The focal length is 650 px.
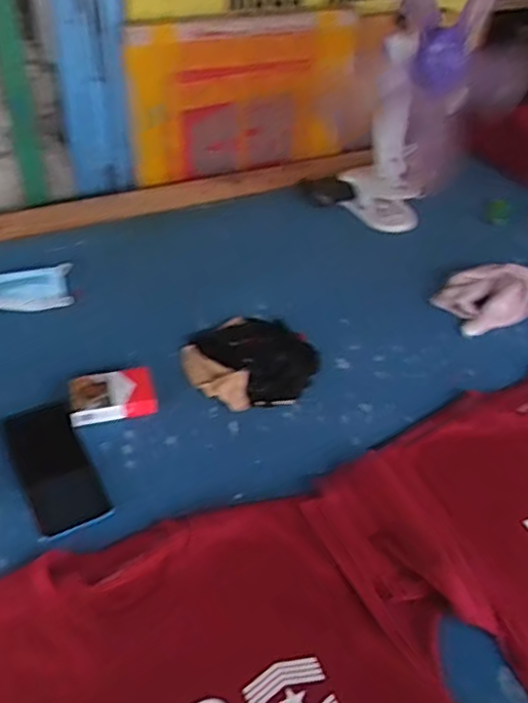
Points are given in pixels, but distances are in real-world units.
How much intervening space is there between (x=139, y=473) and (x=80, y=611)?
0.538ft

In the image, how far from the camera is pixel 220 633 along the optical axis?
0.577 metres

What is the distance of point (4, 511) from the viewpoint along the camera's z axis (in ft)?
2.113

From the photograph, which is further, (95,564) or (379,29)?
(379,29)

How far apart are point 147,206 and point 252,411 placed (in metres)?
0.473

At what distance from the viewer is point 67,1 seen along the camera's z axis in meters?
1.042

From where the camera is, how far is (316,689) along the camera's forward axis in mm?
549

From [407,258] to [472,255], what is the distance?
10.4 centimetres

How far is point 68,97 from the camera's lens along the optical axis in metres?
1.142

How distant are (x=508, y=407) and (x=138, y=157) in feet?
2.598

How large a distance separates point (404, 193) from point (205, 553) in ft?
2.408

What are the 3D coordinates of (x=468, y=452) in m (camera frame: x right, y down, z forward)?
(0.234, 0.116, 0.753)

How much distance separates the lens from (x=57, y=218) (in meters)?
1.019

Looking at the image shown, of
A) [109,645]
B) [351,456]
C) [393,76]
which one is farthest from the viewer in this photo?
[393,76]

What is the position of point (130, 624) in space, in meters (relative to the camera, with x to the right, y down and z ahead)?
(-0.118, 0.242, 0.570)

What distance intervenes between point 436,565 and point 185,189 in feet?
2.450

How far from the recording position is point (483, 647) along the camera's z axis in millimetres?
581

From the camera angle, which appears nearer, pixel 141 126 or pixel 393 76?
pixel 393 76

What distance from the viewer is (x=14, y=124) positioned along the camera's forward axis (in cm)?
108.2

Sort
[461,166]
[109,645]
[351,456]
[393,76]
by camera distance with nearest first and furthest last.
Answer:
1. [109,645]
2. [351,456]
3. [393,76]
4. [461,166]

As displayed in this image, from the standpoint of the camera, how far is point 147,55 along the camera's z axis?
109.8 centimetres

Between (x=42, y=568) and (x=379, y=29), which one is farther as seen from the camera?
(x=379, y=29)

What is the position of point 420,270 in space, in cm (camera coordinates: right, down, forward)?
(25.6, -13.3, 107.4)
